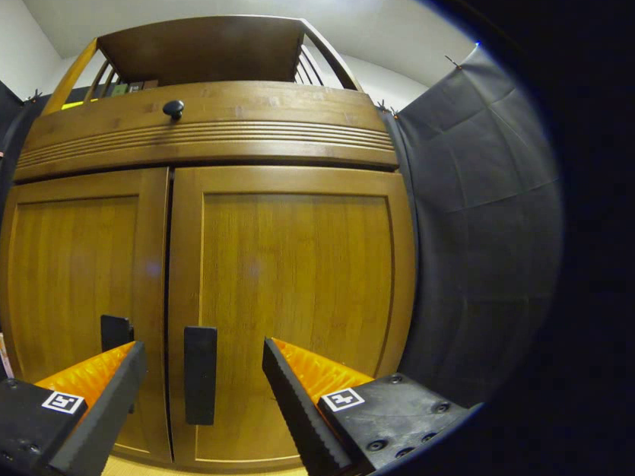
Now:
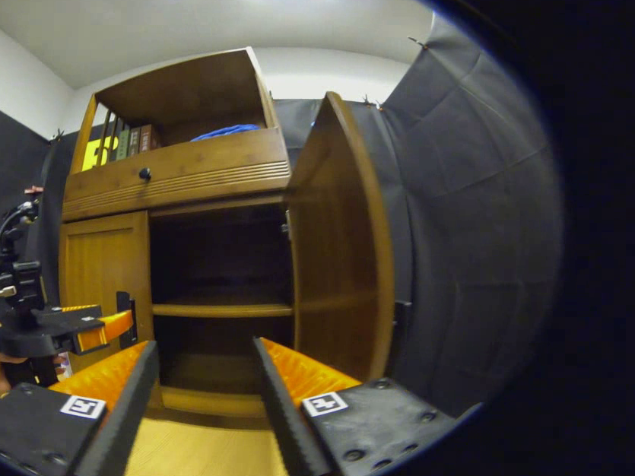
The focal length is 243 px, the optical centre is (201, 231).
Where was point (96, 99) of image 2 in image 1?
[96, 44]
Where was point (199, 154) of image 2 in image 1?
[264, 98]
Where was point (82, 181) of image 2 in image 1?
[58, 122]
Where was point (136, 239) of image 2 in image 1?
[142, 211]
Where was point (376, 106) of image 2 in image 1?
[391, 113]
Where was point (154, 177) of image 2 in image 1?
[187, 118]
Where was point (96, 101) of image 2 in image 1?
[96, 47]
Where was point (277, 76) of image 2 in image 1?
hidden
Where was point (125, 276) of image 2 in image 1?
[116, 283]
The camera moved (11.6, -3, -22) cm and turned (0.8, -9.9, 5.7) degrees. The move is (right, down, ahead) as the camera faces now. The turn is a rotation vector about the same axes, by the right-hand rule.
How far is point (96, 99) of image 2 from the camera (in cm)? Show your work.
In image 1: (96, 44)
Lens distortion: too large to triangulate
Depth ≈ 73.6 cm
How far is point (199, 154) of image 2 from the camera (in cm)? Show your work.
In image 1: (264, 98)
Lens distortion: too large to triangulate
Depth ≈ 48.4 cm
